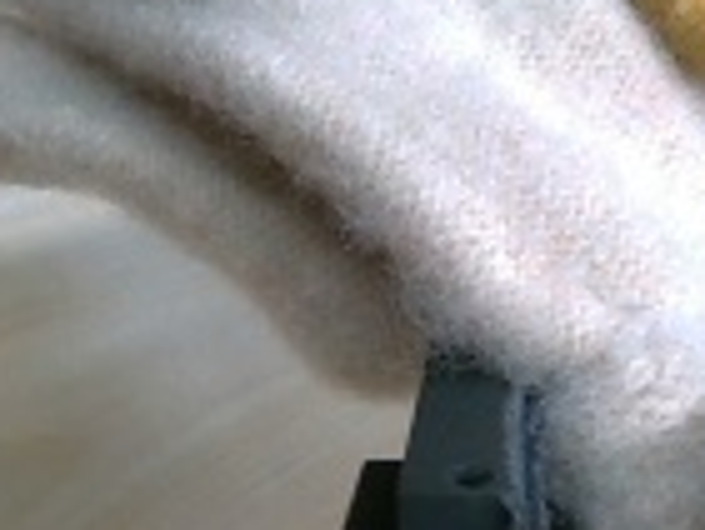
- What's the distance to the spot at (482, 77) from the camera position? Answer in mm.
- About 90 millimetres
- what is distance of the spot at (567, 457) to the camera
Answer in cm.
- About 8.7 centimetres
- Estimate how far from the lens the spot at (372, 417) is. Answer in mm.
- About 272 millimetres
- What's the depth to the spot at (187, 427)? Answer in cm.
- About 25.0 centimetres
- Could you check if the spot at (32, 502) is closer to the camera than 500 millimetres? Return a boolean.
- True
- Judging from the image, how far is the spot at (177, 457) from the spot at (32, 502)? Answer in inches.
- About 1.2 inches
